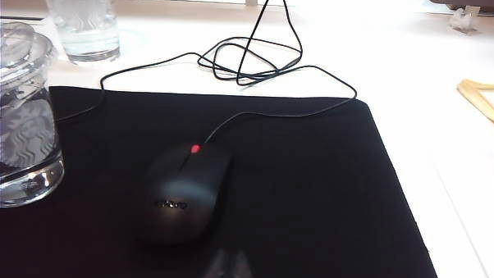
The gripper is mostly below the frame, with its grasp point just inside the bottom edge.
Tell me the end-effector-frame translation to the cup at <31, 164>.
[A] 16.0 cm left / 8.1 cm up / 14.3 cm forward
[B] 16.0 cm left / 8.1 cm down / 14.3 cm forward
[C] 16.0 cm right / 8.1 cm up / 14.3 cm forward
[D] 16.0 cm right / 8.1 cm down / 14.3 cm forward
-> B
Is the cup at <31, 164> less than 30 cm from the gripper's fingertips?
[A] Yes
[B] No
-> A
